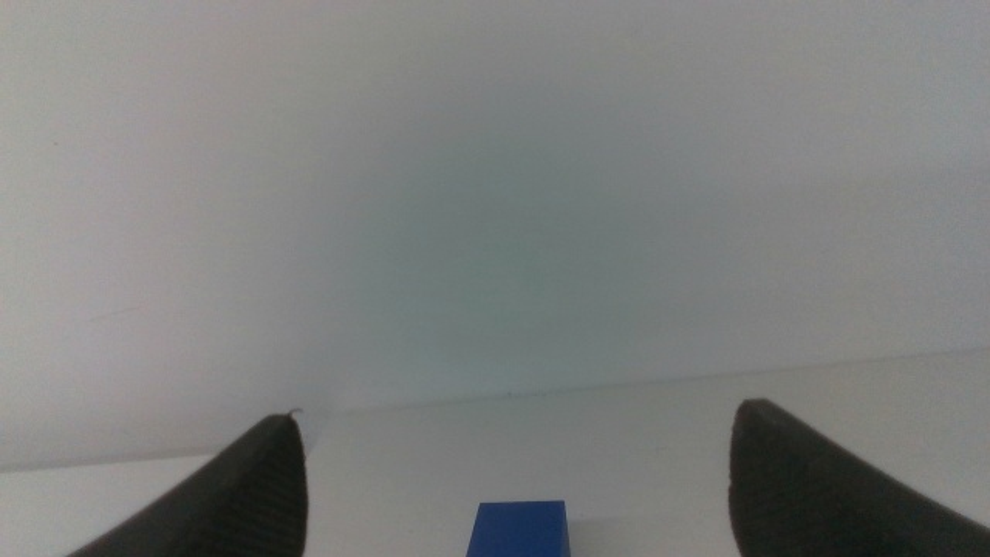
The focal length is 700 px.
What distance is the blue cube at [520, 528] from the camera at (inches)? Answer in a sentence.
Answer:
The distance from the camera to the blue cube at [520, 528] is 15.1 inches.
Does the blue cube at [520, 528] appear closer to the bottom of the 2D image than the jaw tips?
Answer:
Yes.
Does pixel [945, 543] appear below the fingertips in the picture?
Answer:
Yes.
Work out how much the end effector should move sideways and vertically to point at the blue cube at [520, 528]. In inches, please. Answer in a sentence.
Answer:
The horizontal and vertical correction to target the blue cube at [520, 528] is 0.4 inches right and 7.6 inches down.
